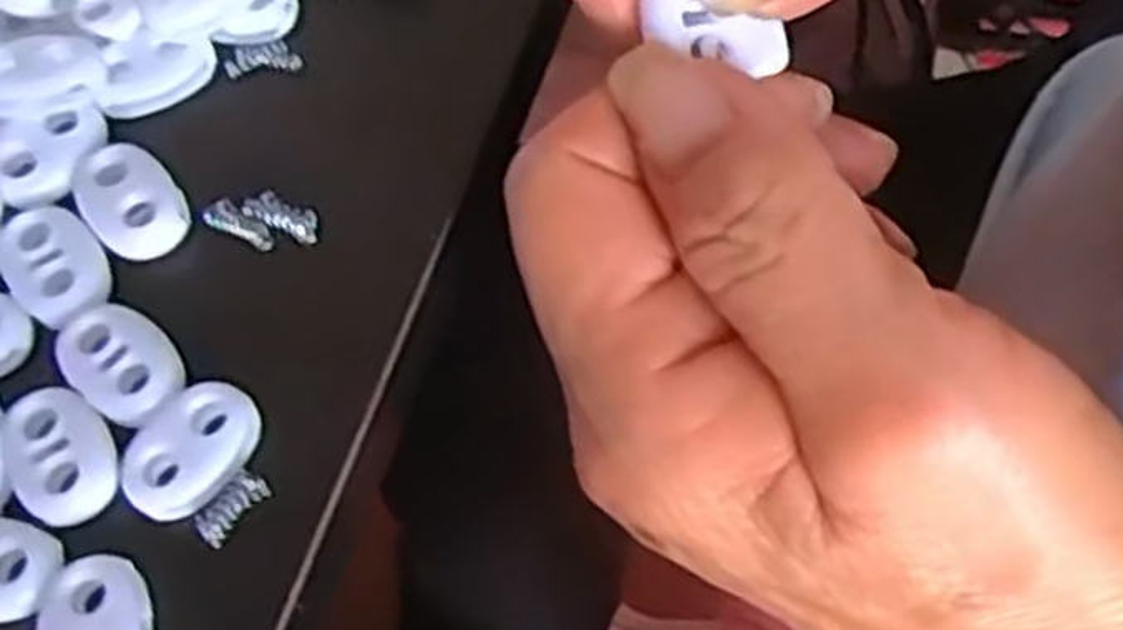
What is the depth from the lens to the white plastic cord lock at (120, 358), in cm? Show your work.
Opposite edges: (80, 314), (159, 407)
Actual size across the line of sight ≈ 1.9 cm
Size in pixels = √((159 - 80)² + (407 - 314)²) = 122 px
Focal length ≈ 1230 px
Distance = focal length × actual size / size in pixels = 1230 × 1.9 / 122 = 19.2 cm
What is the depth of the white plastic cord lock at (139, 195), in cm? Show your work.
Opposite edges: (93, 153), (170, 253)
Actual size across the line of sight ≈ 2.1 cm
Size in pixels = √((170 - 93)² + (253 - 153)²) = 126 px
Distance = focal length × actual size / size in pixels = 1230 × 2.1 / 126 = 20.5 cm
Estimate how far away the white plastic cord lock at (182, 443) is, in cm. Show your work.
Opposite edges: (245, 393), (133, 506)
Actual size across the line of sight ≈ 2.4 cm
Size in pixels = √((245 - 133)² + (506 - 393)²) = 159 px
Distance = focal length × actual size / size in pixels = 1230 × 2.4 / 159 = 18.6 cm
